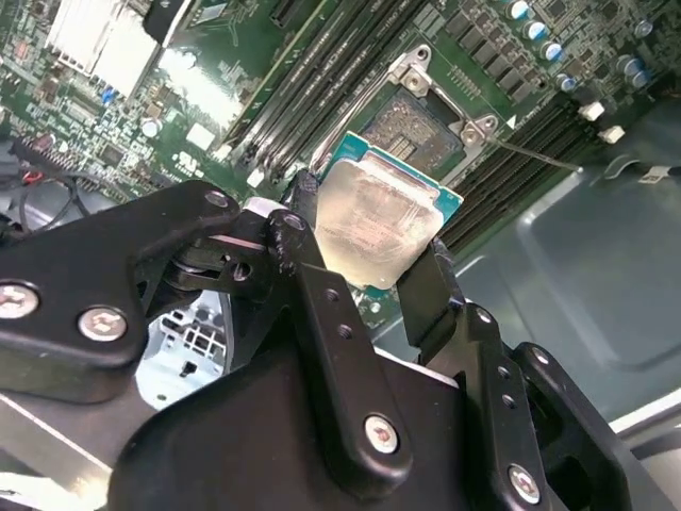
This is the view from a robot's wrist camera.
Ranking the cpu located at (375, 213) and the spot at (103, 75) by distance from the camera, which comes out farther?
My answer is the spot at (103, 75).
Which of these is closer to the viewer: the spot at (611, 338) or the spot at (211, 199)?
The closer one is the spot at (211, 199).
Please tell me the depth of the spot at (673, 373) as seen from the camera.
Estimated at 157 mm.
What is the distance between the camera and the spot at (29, 390)?
It's roughly 55 mm from the lens.
